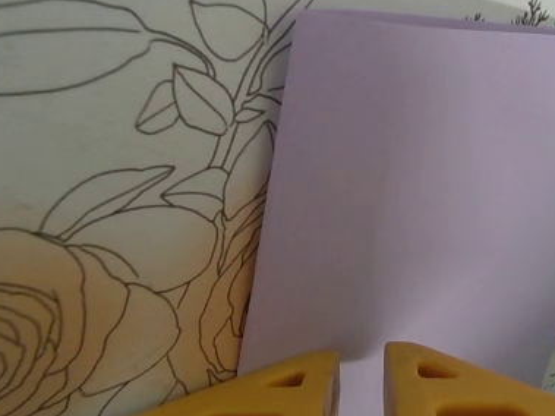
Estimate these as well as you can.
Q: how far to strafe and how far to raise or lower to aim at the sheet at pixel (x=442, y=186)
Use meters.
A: 0.013 metres right, then 0.028 metres up
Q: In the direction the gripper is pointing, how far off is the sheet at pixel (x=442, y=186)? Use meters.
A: 0.012 metres
